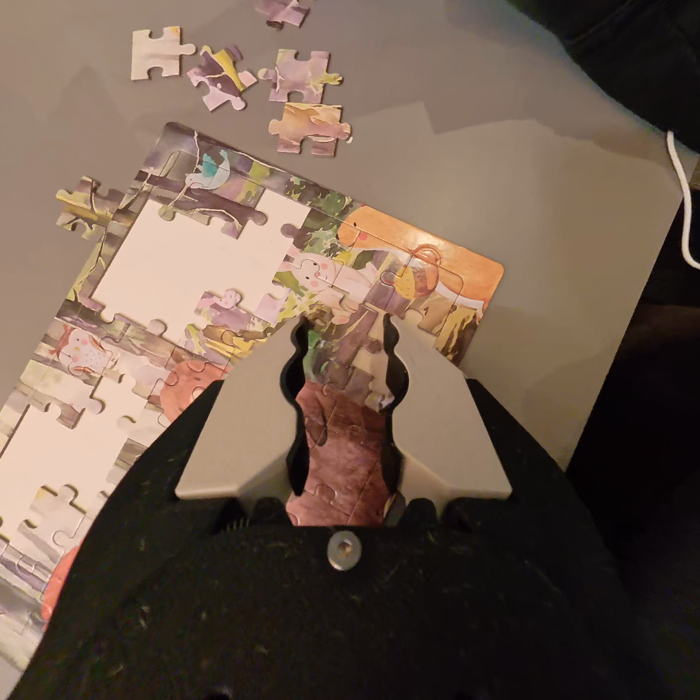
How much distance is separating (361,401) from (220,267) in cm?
10.9

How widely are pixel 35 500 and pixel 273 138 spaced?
9.58 inches

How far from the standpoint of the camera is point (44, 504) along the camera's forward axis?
0.16 metres

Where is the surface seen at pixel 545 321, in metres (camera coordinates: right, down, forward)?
(0.101, -0.015, 0.152)

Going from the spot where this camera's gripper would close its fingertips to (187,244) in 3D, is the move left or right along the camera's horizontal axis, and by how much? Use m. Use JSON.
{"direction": "left", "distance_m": 0.094}

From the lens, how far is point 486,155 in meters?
0.16

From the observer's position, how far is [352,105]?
0.17m

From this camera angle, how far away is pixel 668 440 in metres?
0.13

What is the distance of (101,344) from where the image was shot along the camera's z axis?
0.17 metres

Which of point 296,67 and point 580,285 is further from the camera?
point 296,67

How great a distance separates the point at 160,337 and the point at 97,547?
13.4 cm

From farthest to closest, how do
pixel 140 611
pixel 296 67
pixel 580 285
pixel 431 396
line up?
pixel 296 67 → pixel 580 285 → pixel 431 396 → pixel 140 611

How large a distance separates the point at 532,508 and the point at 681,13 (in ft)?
0.70

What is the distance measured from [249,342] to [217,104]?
0.486ft

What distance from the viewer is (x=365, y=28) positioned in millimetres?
176

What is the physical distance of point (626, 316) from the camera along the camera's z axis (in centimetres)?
14.9

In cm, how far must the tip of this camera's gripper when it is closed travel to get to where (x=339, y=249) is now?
4.3

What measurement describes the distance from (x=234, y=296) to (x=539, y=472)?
15.6 centimetres

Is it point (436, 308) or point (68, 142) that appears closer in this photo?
point (436, 308)

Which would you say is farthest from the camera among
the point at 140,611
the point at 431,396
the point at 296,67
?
the point at 296,67

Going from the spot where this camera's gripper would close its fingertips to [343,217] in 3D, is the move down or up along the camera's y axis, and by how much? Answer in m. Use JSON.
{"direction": "up", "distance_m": 0.060}

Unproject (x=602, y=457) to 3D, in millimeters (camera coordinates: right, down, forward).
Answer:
(121, 52, 141)

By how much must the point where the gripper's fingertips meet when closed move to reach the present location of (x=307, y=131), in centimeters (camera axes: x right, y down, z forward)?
(-2.5, -11.4, 1.9)

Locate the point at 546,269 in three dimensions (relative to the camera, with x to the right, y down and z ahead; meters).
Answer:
(0.103, -0.042, 0.154)

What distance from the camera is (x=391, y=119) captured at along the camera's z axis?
0.17 metres

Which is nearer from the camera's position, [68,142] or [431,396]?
[431,396]

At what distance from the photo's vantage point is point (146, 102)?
0.18 m
